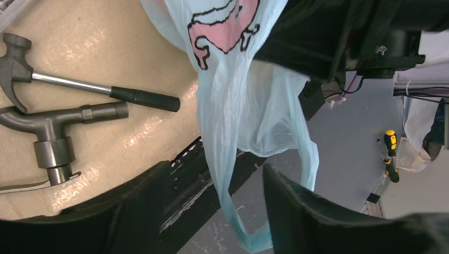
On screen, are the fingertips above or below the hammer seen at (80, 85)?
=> Below.
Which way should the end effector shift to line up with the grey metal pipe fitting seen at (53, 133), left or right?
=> Left.
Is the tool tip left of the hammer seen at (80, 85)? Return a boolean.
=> False
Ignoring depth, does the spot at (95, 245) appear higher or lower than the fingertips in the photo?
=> Lower.
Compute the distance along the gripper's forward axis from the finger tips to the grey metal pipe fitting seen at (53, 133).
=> 5.5cm.
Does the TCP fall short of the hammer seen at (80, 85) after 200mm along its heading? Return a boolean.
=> False
